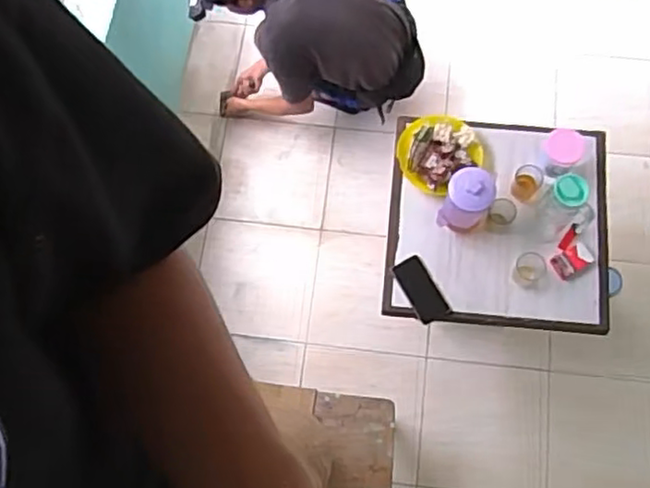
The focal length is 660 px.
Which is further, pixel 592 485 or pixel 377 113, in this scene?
pixel 377 113

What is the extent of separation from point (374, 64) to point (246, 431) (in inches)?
74.01

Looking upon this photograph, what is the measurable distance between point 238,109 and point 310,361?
3.032 feet

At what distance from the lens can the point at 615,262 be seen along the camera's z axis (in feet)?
7.22

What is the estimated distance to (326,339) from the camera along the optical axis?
7.187 feet

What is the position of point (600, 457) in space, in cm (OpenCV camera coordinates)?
(85.7, 66.2, 202.2)

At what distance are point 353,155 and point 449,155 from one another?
77.8 centimetres

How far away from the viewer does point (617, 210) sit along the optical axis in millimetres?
2290

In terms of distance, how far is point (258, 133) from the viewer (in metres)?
2.40

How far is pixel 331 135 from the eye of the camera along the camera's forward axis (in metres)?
2.42

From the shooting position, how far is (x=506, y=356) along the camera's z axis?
2121 mm

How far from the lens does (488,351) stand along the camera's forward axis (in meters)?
2.13

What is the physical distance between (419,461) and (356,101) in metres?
1.20

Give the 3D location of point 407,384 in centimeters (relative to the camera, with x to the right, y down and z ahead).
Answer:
(26.7, 45.5, 212.6)

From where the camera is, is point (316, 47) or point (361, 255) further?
point (361, 255)

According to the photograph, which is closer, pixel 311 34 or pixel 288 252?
pixel 311 34

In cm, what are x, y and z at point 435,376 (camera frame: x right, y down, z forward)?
(35.8, 43.0, 212.9)

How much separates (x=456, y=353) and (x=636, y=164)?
37.90 inches

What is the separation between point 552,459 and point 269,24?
5.207 feet

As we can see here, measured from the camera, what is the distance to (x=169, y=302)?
353mm

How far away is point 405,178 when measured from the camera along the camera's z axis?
1666mm
